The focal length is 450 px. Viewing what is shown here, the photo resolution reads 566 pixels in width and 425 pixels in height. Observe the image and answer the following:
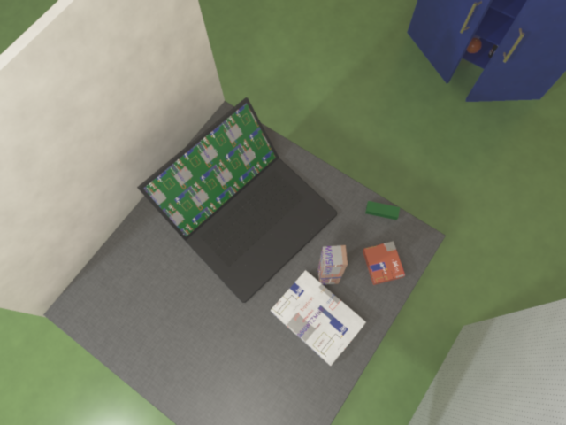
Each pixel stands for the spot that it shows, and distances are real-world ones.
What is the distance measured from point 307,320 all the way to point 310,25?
1626mm

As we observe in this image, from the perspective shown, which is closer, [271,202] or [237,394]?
[237,394]

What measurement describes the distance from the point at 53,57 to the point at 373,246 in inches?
30.72

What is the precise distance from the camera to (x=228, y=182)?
1146 mm

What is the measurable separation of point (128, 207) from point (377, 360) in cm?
105.9

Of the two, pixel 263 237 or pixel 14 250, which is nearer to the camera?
pixel 14 250

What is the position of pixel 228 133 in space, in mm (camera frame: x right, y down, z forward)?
(-130, -190, 1082)

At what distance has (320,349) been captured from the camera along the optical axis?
1029mm

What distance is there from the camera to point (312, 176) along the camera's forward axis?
1.205 meters

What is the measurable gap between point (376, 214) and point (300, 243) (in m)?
0.210

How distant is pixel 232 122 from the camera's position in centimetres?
107.5

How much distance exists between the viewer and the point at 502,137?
1960mm

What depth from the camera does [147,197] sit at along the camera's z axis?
1.025 meters

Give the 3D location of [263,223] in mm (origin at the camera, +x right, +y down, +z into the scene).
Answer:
(-49, 28, 1152)

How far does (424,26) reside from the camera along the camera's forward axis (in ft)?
6.593

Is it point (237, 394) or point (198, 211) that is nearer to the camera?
point (237, 394)

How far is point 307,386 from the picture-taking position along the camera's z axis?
1.033 metres

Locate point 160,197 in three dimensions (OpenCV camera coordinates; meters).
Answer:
(-0.284, -0.034, 1.046)

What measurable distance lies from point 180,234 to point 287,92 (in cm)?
115.3

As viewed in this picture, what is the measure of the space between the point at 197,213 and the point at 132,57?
0.401 metres

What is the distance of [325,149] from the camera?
1967 mm
